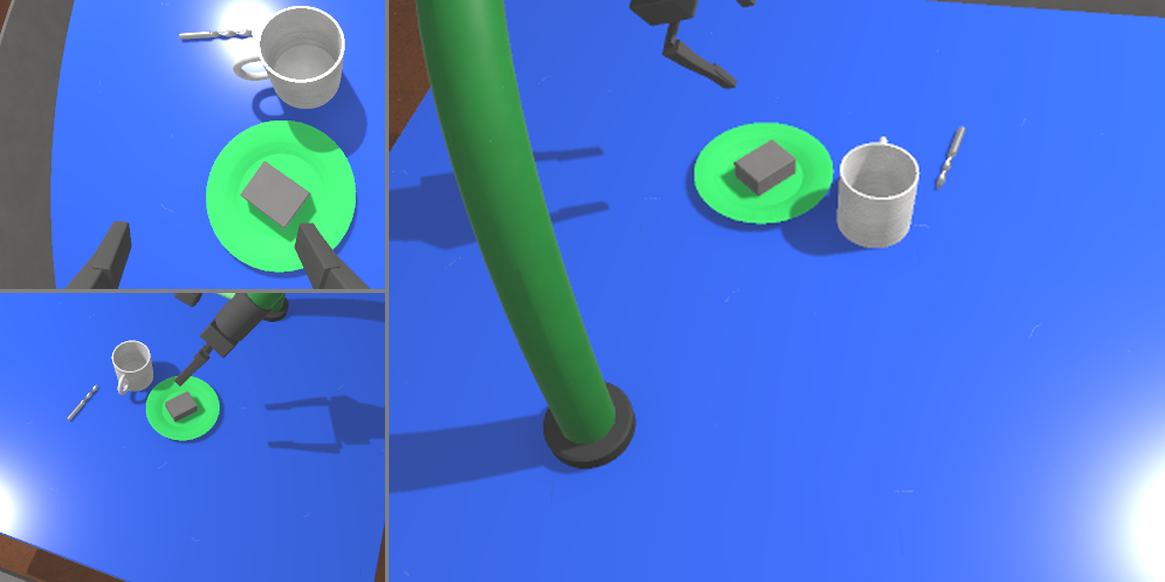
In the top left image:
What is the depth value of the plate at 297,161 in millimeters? 309
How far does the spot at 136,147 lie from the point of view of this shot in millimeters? 414
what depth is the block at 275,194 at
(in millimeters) 288
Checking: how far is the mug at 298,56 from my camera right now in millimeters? 328
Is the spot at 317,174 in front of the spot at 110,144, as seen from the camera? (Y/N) Y
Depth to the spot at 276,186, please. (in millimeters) 289
